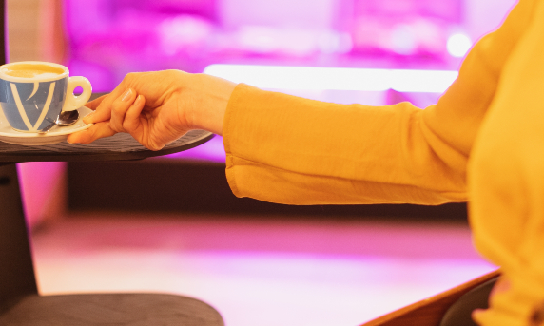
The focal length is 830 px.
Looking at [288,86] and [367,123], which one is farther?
[288,86]

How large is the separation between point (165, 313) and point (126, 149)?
1.27 ft

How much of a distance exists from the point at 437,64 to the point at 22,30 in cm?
145

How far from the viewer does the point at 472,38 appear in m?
3.03

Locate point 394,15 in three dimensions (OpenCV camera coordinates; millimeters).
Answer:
(452, -546, 3050)

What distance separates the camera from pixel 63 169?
299 centimetres

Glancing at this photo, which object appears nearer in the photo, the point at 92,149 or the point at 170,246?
the point at 92,149

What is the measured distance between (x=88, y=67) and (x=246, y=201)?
2.50 ft

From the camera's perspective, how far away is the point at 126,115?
95 cm

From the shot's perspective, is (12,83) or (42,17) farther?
(42,17)

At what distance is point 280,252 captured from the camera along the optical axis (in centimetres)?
277

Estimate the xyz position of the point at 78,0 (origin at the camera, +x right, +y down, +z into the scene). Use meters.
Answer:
(-0.70, -0.58, 2.94)

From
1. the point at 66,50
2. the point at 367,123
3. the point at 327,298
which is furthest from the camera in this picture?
the point at 66,50

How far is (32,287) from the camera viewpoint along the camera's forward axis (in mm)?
1334

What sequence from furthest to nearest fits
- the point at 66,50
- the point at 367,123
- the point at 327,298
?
the point at 66,50
the point at 327,298
the point at 367,123

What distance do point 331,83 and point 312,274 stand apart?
2.40 ft

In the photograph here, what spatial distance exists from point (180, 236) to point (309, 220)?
0.48 m

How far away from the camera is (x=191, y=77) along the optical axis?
0.95 m

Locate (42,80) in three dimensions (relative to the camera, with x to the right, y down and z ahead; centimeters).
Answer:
(-25, -9, 90)

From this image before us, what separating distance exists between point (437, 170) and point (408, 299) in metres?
1.64

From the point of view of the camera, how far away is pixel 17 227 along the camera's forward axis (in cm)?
129

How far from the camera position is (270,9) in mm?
3080

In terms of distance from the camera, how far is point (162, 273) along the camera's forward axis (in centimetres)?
258
